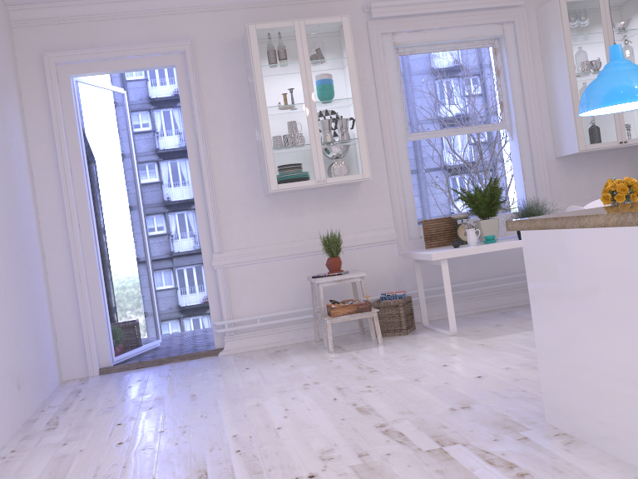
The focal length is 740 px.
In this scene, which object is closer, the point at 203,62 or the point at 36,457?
the point at 36,457

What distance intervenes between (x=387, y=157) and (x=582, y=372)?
3776 mm

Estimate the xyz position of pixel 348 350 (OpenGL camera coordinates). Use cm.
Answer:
(22, -81, -538)

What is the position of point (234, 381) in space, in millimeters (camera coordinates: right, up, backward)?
(-555, -926, -4838)

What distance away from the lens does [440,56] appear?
6517 mm

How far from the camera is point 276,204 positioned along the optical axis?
20.0 ft

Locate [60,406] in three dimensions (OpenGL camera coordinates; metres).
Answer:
(-1.68, -1.08, -4.79)

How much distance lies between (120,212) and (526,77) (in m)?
3.79

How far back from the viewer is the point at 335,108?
5.79m

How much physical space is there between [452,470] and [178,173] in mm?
7168

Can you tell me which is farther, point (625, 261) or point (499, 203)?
point (499, 203)

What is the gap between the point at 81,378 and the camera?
19.0 feet

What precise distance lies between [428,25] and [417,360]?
3.11 metres

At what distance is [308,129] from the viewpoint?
575 cm

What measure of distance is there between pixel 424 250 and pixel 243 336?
1.63 m

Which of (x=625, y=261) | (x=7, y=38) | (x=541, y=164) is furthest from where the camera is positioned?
(x=541, y=164)

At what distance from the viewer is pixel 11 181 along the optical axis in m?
4.99

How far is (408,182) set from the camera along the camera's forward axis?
6.34 m

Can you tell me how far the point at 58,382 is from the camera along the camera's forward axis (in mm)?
5633

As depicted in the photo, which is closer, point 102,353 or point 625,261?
point 625,261

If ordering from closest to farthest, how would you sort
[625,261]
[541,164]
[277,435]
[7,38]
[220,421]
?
1. [625,261]
2. [277,435]
3. [220,421]
4. [7,38]
5. [541,164]

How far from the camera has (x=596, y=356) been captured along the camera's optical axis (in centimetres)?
258

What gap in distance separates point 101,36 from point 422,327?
3460 mm
